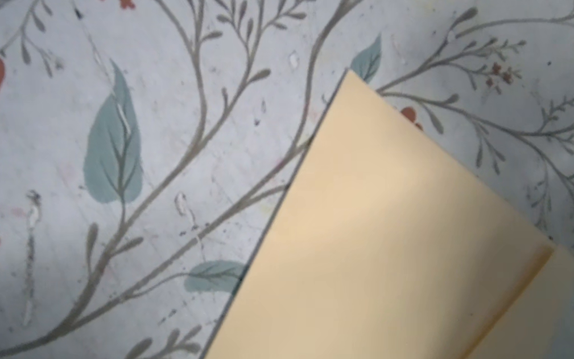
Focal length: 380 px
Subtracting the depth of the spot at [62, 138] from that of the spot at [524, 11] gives 9 cm.
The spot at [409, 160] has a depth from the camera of 13 cm.
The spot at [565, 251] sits 17 cm from the camera.
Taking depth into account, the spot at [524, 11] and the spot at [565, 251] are 8 cm apart.
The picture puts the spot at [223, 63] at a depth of 11 cm.
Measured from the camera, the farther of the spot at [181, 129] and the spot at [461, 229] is the spot at [461, 229].
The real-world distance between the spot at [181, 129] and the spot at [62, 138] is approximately 3 cm.
